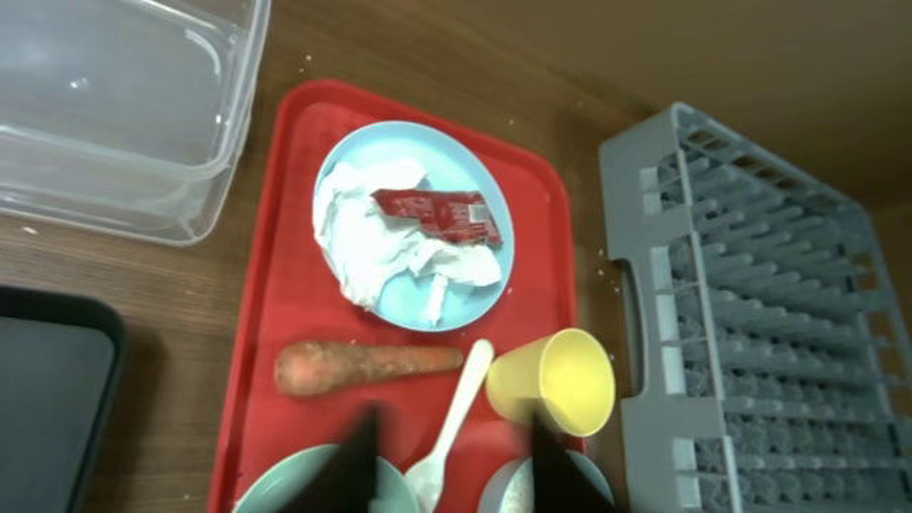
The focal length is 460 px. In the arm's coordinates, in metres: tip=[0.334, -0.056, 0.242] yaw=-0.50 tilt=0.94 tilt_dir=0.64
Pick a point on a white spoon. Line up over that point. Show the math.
White spoon: pixel (425, 472)
Going straight down, the gripper lands at: (262, 427)
Gap right in the picture: about 0.116 m
Gap up in the picture: about -0.029 m
Picture right, in the arm's axes = (cos(yaw), sin(yaw)) = (cos(-0.50), sin(-0.50)) = (0.878, -0.479)
Picture up, in the arm's axes = (-sin(yaw), cos(yaw)) = (0.479, 0.878)
Move = gap right * picture right + gap up * picture up = 0.116 * (0.878, -0.479) + (-0.029) * (0.479, 0.878) = (0.088, -0.081) m
Goal = tip + move = (0.334, -0.056) + (0.088, -0.081) = (0.422, -0.137) m
Distance to move = sqrt(0.088^2 + (-0.081)^2) = 0.120 m
Lined up before moving (within 0.02 m)? 0.120 >= 0.02, so no
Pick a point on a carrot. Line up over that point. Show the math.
Carrot: pixel (321, 368)
Going straight down, the gripper lands at: (262, 427)
Gap right in the picture: about 0.025 m
Gap up in the picture: about 0.036 m
Picture right, in the arm's axes = (cos(yaw), sin(yaw)) = (cos(-0.50), sin(-0.50)) = (0.878, -0.479)
Picture up, in the arm's axes = (-sin(yaw), cos(yaw)) = (0.479, 0.878)
Move = gap right * picture right + gap up * picture up = 0.025 * (0.878, -0.479) + 0.036 * (0.479, 0.878) = (0.039, 0.020) m
Goal = tip + move = (0.334, -0.056) + (0.039, 0.020) = (0.373, -0.036) m
Distance to move = sqrt(0.039^2 + 0.020^2) = 0.044 m
Lined up before moving (within 0.02 m)? 0.044 >= 0.02, so no
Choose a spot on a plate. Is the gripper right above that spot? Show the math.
Plate: pixel (385, 141)
Going straight down, the gripper lands at: (262, 427)
Gap right in the picture: about 0.063 m
Gap up in the picture: about 0.236 m
Picture right, in the arm's axes = (cos(yaw), sin(yaw)) = (cos(-0.50), sin(-0.50)) = (0.878, -0.479)
Picture up, in the arm's axes = (-sin(yaw), cos(yaw)) = (0.479, 0.878)
Move = gap right * picture right + gap up * picture up = 0.063 * (0.878, -0.479) + 0.236 * (0.479, 0.878) = (0.168, 0.177) m
Goal = tip + move = (0.334, -0.056) + (0.168, 0.177) = (0.502, 0.121) m
Distance to move = sqrt(0.168^2 + 0.177^2) = 0.244 m
Lined up (within 0.02 m)? 0.244 >= 0.02, so no
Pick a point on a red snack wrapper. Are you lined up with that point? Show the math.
Red snack wrapper: pixel (453, 215)
Going straight down, the gripper lands at: (262, 427)
Gap right in the picture: about 0.119 m
Gap up in the picture: about 0.168 m
Picture right, in the arm's axes = (cos(yaw), sin(yaw)) = (cos(-0.50), sin(-0.50)) = (0.878, -0.479)
Picture up, in the arm's axes = (-sin(yaw), cos(yaw)) = (0.479, 0.878)
Move = gap right * picture right + gap up * picture up = 0.119 * (0.878, -0.479) + 0.168 * (0.479, 0.878) = (0.185, 0.091) m
Goal = tip + move = (0.334, -0.056) + (0.185, 0.091) = (0.519, 0.035) m
Distance to move = sqrt(0.185^2 + 0.091^2) = 0.206 m
Lined up (within 0.02 m)? 0.206 >= 0.02, so no
